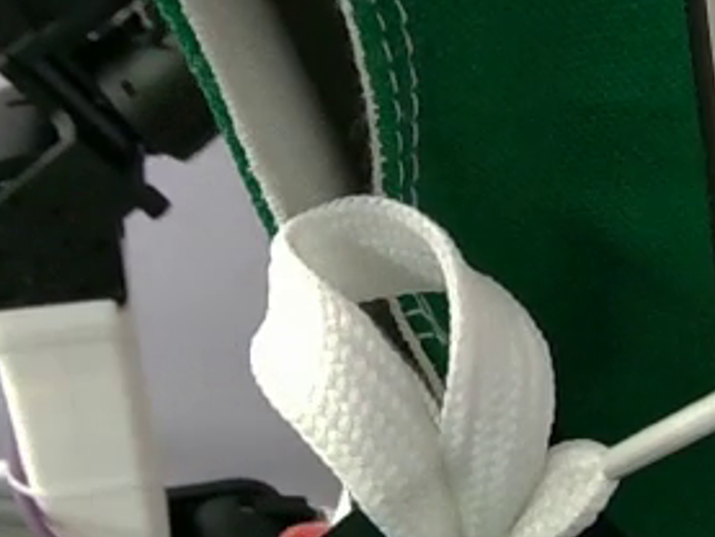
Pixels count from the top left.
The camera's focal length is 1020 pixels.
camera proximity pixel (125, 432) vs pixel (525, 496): pixel (525, 496)
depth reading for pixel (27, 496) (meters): 0.471
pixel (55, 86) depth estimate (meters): 0.371
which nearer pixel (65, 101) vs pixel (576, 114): pixel (576, 114)
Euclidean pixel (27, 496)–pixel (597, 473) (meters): 0.417
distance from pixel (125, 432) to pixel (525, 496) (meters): 0.393
